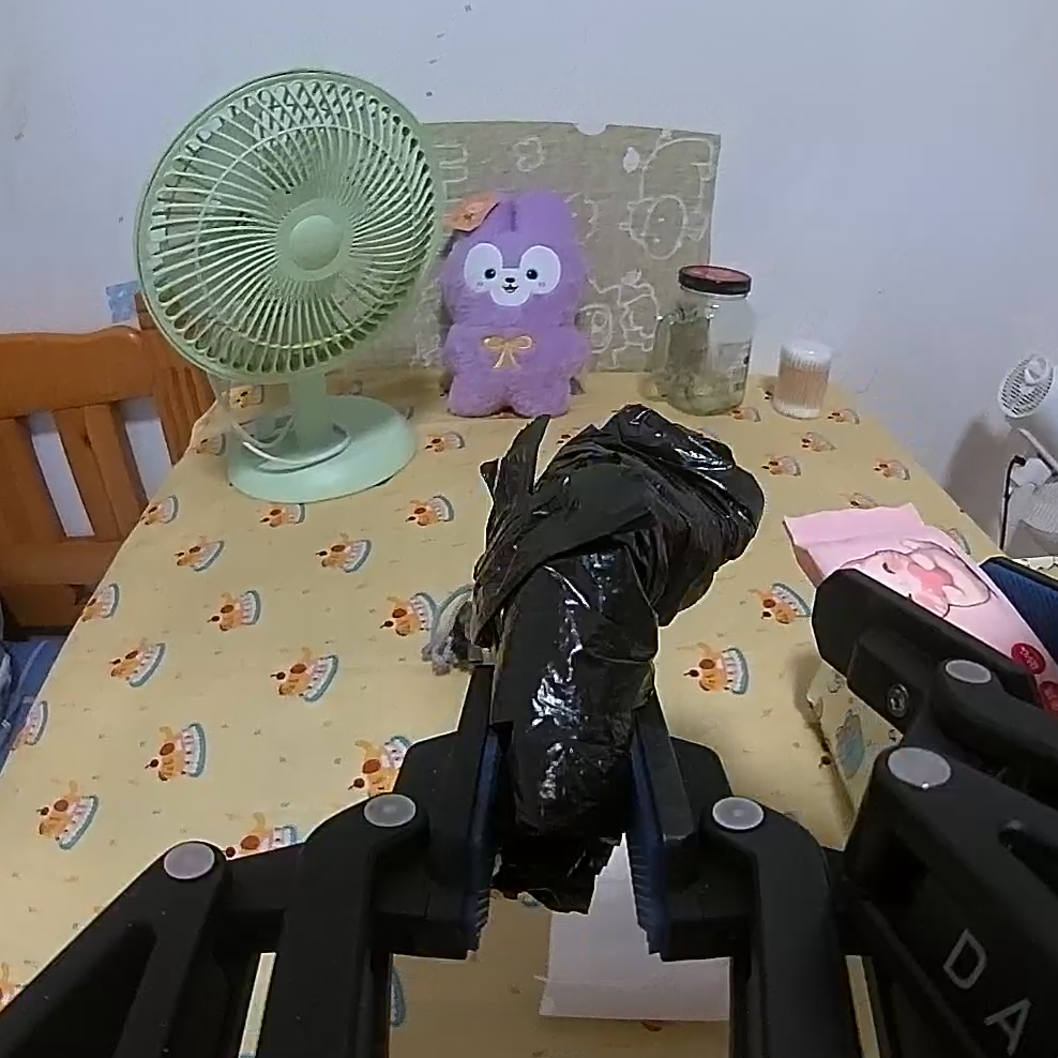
Guess how far the green desk fan is from the lens. In mm, please.
=> 350 mm
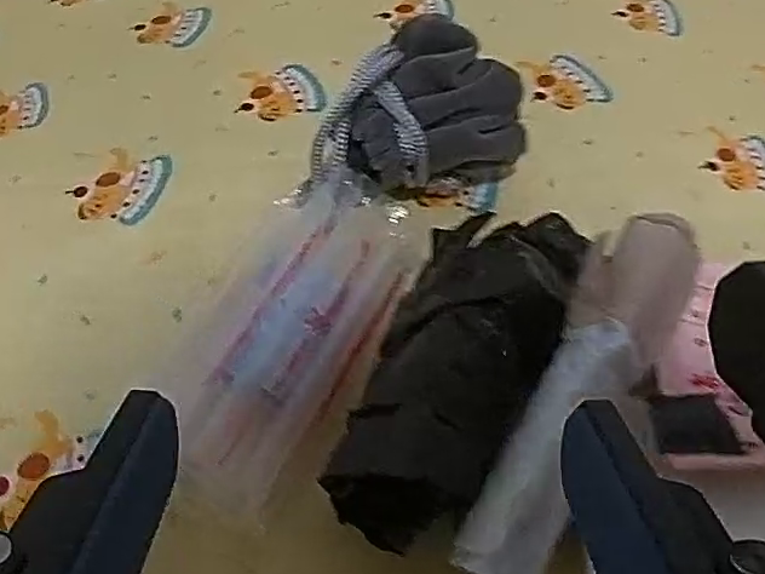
Guess how far the grey cloth at 426,112 is from the lens. In mm, please.
=> 231 mm
